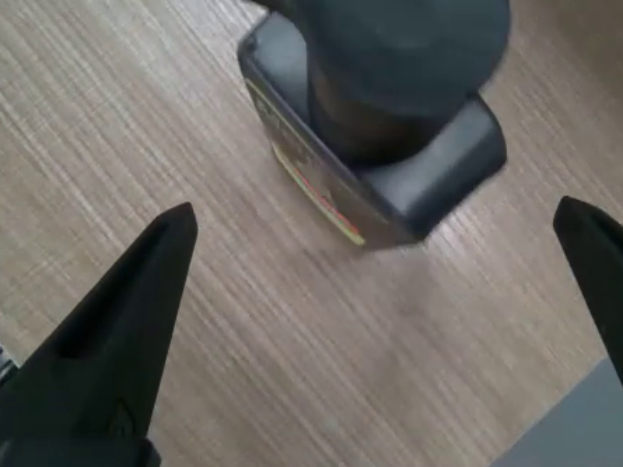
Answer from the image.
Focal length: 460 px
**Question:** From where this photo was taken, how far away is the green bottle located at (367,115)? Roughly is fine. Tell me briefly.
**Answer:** About 7 centimetres.

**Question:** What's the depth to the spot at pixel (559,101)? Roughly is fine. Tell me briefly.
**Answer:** 21 centimetres.

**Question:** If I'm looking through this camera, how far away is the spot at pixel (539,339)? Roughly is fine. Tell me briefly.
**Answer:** I'd estimate 20 centimetres.

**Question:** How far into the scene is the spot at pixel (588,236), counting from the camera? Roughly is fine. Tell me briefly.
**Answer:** Around 10 centimetres.

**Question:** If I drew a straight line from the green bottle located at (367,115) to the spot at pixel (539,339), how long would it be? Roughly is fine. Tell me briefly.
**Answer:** Roughly 18 centimetres.

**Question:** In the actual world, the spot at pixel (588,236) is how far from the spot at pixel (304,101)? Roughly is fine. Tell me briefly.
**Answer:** Somewhere around 7 centimetres.

